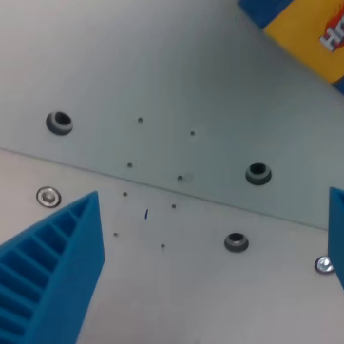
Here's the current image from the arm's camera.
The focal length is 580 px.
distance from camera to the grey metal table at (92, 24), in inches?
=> 14.1 inches.
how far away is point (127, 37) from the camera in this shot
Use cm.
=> 35.9 centimetres.
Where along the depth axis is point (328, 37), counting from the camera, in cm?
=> 31.8 centimetres.
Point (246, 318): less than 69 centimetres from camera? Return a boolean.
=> True
